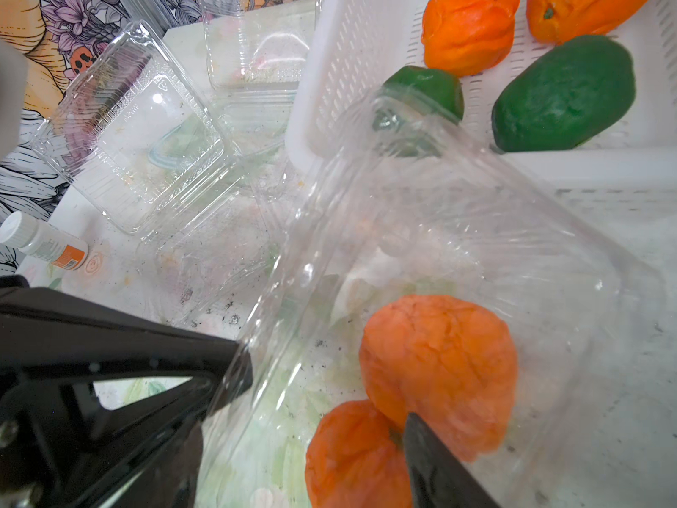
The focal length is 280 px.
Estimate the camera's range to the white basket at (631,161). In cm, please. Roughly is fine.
Looks like 11 cm.
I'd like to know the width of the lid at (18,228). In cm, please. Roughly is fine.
I'd estimate 4 cm.
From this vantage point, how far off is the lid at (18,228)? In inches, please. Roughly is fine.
13 in.
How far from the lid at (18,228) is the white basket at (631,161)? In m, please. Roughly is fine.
Around 0.51 m.
